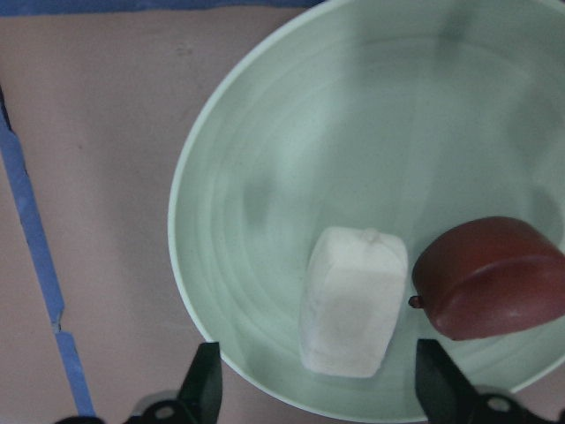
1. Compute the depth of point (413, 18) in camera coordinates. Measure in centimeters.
roughly 14.4cm
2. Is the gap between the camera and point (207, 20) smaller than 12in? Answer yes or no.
yes
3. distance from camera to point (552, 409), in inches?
roughly 9.6in
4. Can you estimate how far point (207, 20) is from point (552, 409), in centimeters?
roughly 28.3cm
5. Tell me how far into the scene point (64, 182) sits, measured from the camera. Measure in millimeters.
roughly 187mm
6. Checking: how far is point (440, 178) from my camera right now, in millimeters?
roughly 181mm
